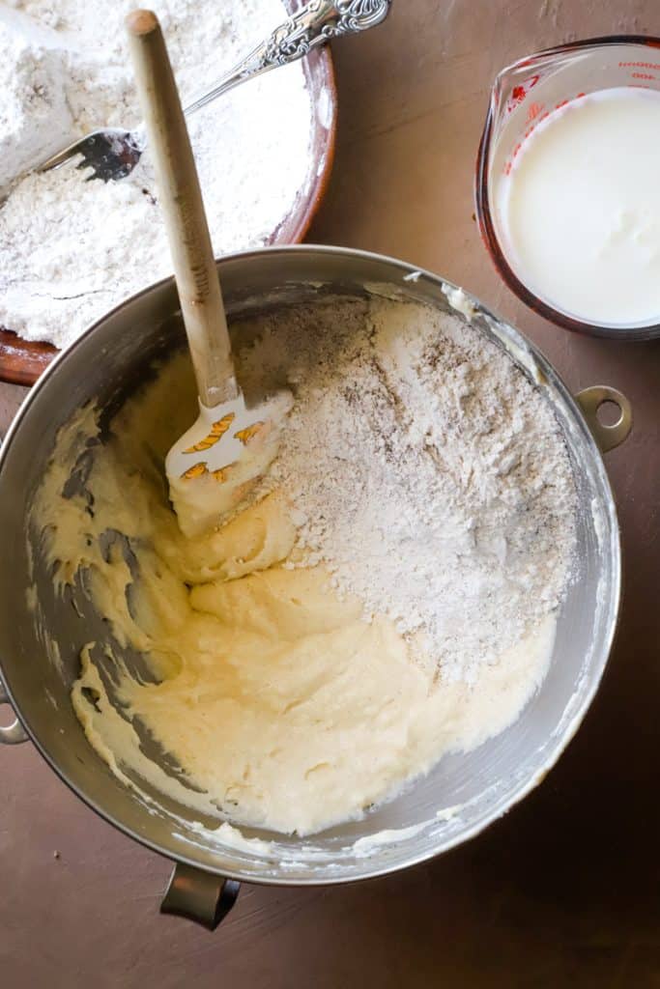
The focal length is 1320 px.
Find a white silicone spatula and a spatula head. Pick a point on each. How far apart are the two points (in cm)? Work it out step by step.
White silicone spatula: pixel (220, 398), depth ≈ 53.6 cm
Spatula head: pixel (222, 460), depth ≈ 56.2 cm
Gap in the image plane ≈ 2.5 cm
Depth gap = 56.2 - 53.6 = 2.6 cm
Distance = sqrt(gap in the image plane^2 + depth gap^2) = sqrt(2.5^2 + 2.6^2) = 3.6 cm
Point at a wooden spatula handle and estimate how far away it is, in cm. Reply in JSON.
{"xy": [182, 209], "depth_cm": 46.3}
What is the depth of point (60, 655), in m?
0.547
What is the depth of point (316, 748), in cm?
56.8
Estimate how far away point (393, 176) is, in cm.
59.5
